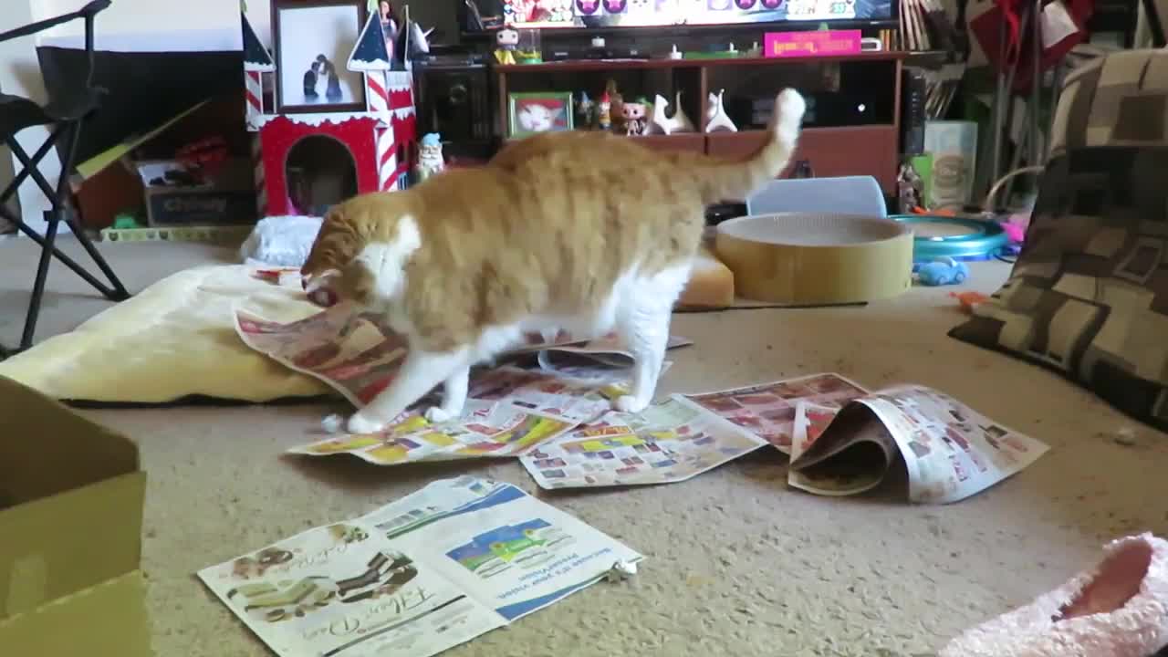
Q1. How wide is the red and white gingerbread house decoration from the gripper's point of view? (Unit: centimeters)
A1. 39 centimeters.

Q2. Which has more distance from the camera: the red and white gingerbread house decoration or the round cardboard cat scratcher?
A2. The red and white gingerbread house decoration.

Q3. I'd like the real length of the round cardboard cat scratcher, please. (Unit: centimeters)
A3. 36 centimeters.

Q4. Give me the depth of the cardboard box at (200,198). (Unit: centimeters)
A4. 345 centimeters.

Q5. Say the depth of the tv shelf. (Unit: centimeters)
A5. 358 centimeters.

